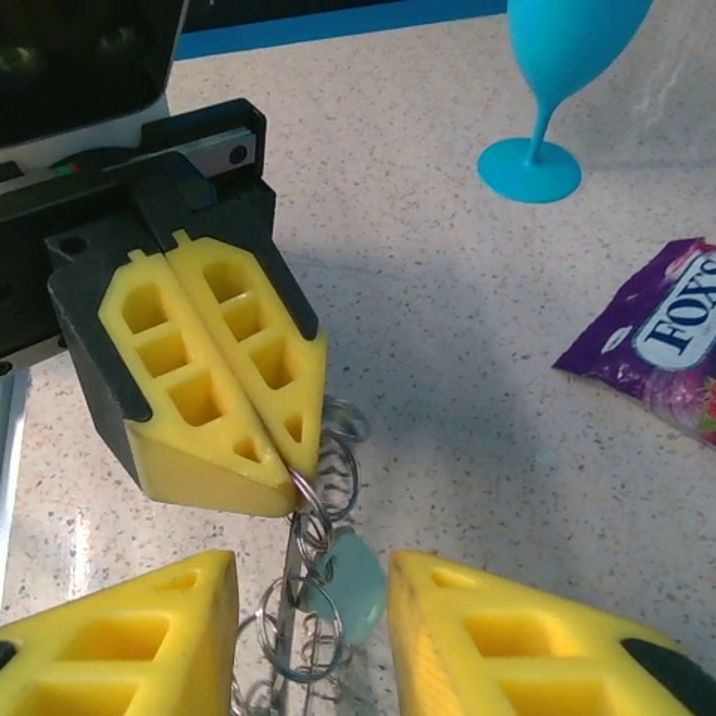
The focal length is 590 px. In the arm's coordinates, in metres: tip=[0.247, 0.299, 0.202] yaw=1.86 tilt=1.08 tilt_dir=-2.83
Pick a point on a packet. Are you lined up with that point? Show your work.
Packet: at (683, 342)
Where the gripper would land if lowered vertically: (326, 704)
Error right in the image ≈ 0.196 m
Error up in the image ≈ 0.164 m
Image right, in the arm's axes = (cos(yaw), sin(yaw)) = (cos(1.86), sin(1.86)) = (-0.285, 0.958)
Image up, in the arm's axes = (-sin(yaw), cos(yaw)) = (-0.958, -0.285)
Move = error right × image right + error up × image up = 0.196 × (-0.285, 0.958) + 0.164 × (-0.958, -0.285) = (-0.213, 0.141) m
Target = tip + move = (0.247, 0.299) + (-0.213, 0.141) = (0.034, 0.440) m
Distance to move = √((-0.213)² + 0.141²) = 0.255 m
Lined up (within 0.02 m)? 0.255 ≥ 0.02, so no
